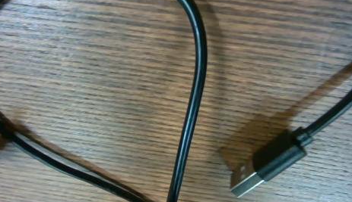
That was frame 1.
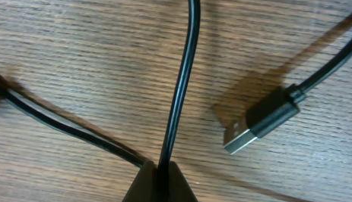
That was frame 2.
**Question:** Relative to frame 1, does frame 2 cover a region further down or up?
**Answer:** Down.

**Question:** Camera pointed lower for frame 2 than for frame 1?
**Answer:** Yes.

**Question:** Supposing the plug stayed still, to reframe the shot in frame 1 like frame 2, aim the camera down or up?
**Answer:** Down.

